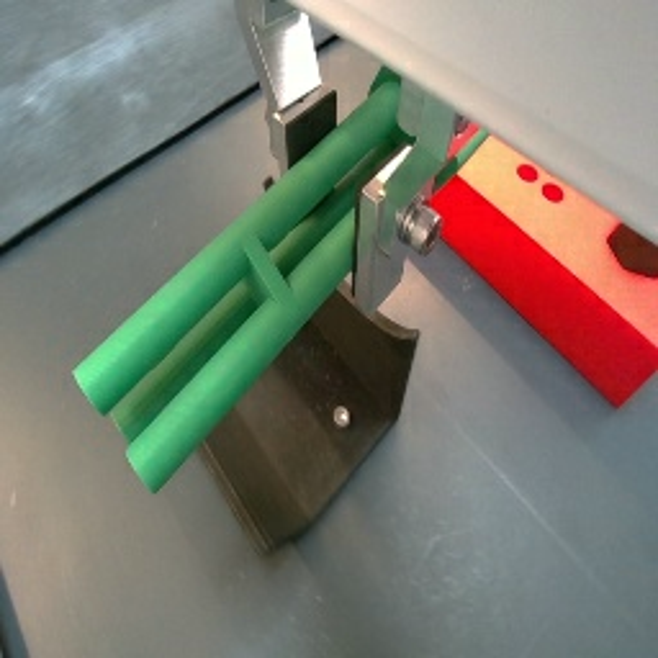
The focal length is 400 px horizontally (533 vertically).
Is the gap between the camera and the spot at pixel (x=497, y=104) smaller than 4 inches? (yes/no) yes
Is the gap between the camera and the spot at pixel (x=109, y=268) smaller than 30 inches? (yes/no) yes
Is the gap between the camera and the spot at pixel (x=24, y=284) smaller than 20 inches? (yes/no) yes
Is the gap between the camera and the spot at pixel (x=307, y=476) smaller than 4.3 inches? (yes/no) no
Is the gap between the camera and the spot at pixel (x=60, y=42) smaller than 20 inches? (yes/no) yes
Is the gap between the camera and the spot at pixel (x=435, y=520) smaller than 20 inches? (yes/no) yes
